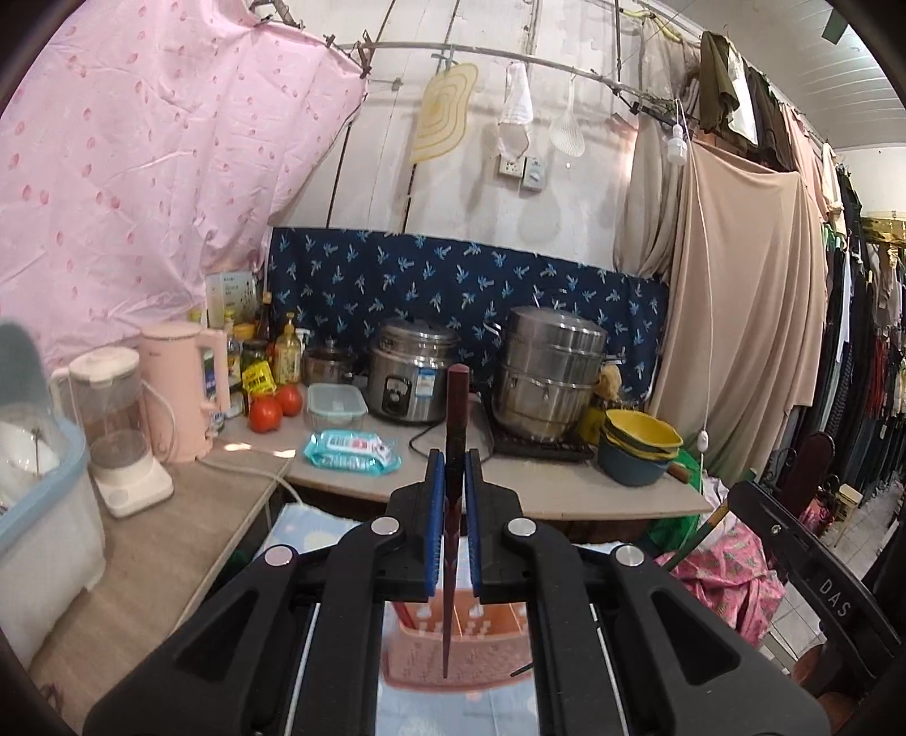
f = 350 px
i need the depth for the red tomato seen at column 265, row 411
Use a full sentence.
The range from the camera to the red tomato seen at column 265, row 411 is 28.6 inches.
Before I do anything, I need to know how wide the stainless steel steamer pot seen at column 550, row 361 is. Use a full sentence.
The stainless steel steamer pot seen at column 550, row 361 measures 10.3 inches across.
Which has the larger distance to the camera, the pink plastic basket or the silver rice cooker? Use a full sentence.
As for the pink plastic basket and the silver rice cooker, the farther away is the silver rice cooker.
